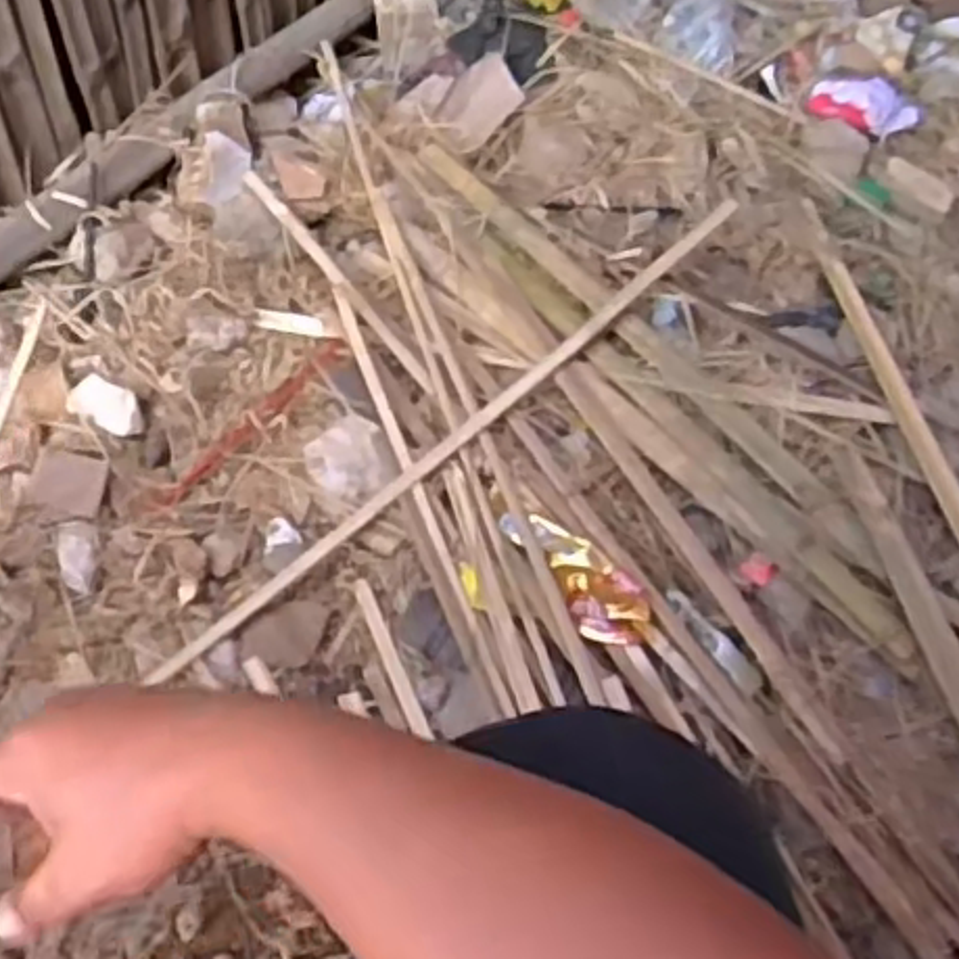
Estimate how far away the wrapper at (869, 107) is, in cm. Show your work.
Endpoints: (814, 83), (918, 124)
Actual size ≈ 11.4 cm
Size in pixels = √((918 − 814)² + (124 − 83)²) = 112 px
Focal length ≈ 1180 px
Distance = focal length × actual size ÷ size in pixels = 1180 × 11.4 ÷ 112 = 120.1 cm
